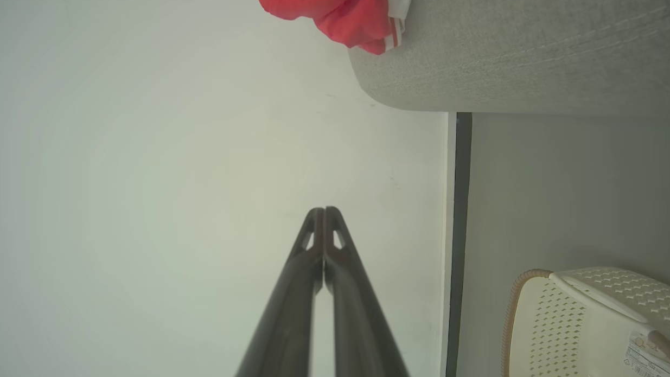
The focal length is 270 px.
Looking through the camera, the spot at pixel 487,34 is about 17 centimeters away.
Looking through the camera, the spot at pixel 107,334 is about 61 centimeters away.
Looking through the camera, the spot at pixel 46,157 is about 51 centimeters away.
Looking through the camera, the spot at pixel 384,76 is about 33 centimeters away.
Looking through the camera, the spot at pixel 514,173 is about 53 centimeters away.
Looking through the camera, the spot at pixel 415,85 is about 28 centimeters away.
